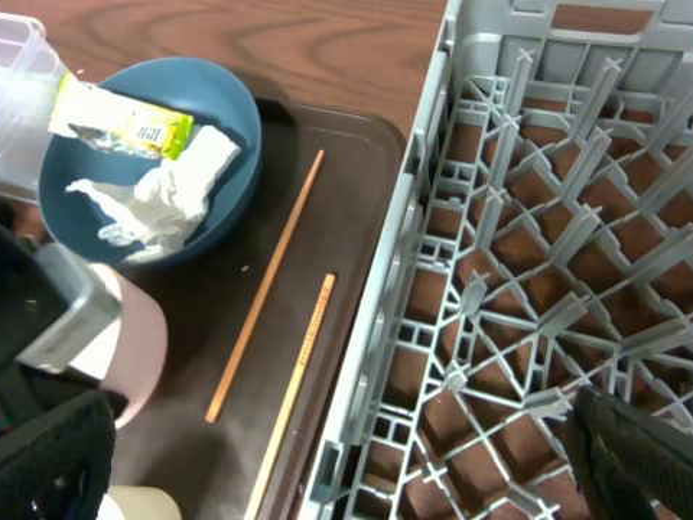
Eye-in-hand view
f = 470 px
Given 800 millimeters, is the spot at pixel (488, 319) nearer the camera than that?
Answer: Yep.
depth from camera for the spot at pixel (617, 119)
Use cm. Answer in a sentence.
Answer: The spot at pixel (617, 119) lies at roughly 37.0 centimeters from the camera.
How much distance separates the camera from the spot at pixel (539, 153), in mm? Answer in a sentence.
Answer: From the lens, the spot at pixel (539, 153) is about 359 millimeters away.
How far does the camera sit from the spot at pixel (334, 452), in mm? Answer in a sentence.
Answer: The range from the camera to the spot at pixel (334, 452) is 246 millimeters.
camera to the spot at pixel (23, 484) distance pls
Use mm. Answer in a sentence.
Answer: From the lens, the spot at pixel (23, 484) is about 68 millimeters away.
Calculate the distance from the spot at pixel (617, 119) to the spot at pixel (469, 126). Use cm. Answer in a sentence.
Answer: The actual distance between the spot at pixel (617, 119) and the spot at pixel (469, 126) is close to 11.1 centimeters.
